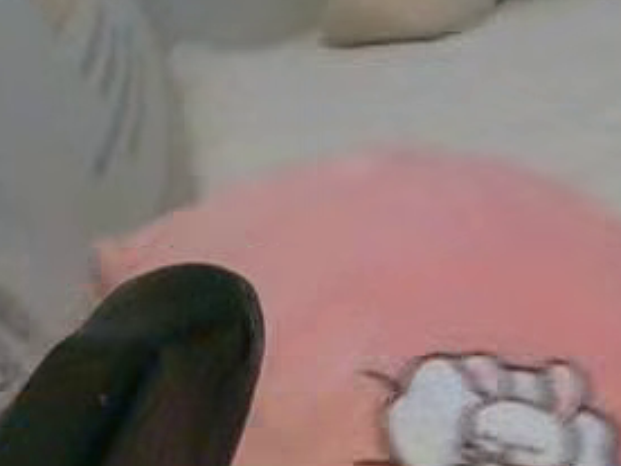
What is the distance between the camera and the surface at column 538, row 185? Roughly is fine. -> 18 in or so.
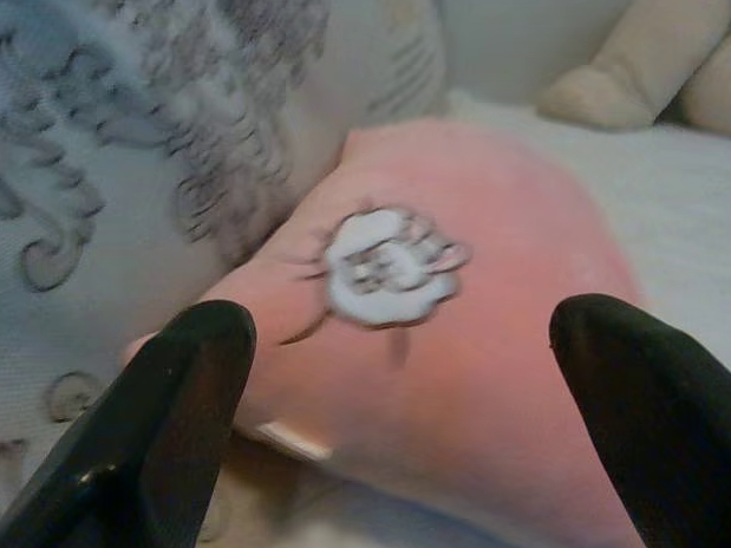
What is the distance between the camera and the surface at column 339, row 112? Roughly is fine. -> 16 in or so.
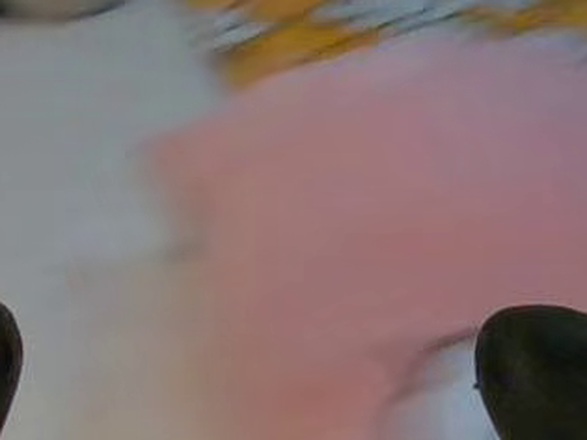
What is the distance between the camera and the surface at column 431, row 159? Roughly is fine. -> 11 in or so.
